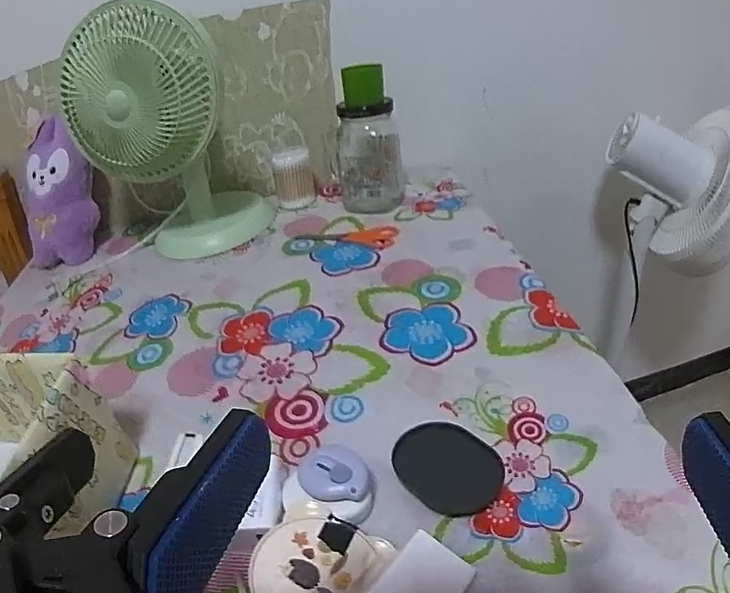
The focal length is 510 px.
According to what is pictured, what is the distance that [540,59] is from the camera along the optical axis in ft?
2.298

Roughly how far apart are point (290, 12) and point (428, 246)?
39.7 cm

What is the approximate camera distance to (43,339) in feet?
1.664

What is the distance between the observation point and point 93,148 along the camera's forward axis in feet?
1.702

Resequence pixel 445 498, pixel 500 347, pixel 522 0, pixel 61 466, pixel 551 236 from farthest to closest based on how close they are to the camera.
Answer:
1. pixel 551 236
2. pixel 522 0
3. pixel 500 347
4. pixel 445 498
5. pixel 61 466

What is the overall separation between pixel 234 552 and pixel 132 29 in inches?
19.01

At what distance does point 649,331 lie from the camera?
1.065 meters

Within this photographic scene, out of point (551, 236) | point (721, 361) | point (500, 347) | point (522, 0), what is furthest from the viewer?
point (721, 361)

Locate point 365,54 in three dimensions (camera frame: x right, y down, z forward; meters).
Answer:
(-0.012, -0.348, 0.679)

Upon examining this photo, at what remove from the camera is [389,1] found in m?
0.639

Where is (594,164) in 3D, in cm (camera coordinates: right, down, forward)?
(39.8, -23.4, 80.6)

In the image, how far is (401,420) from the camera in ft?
1.155

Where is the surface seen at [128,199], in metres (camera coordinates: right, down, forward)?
(-0.388, -0.146, 0.744)

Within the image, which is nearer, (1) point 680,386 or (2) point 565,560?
(2) point 565,560

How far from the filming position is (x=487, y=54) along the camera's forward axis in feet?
2.267

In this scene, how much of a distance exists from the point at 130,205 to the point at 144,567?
30.93 inches

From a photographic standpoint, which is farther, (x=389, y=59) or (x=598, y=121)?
(x=598, y=121)

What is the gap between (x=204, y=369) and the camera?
16.98 inches

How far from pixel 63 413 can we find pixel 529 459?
29.8 centimetres

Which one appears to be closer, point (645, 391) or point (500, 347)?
point (500, 347)

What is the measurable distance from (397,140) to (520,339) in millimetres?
334

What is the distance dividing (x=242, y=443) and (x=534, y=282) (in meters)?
0.419

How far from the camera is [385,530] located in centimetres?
27.8
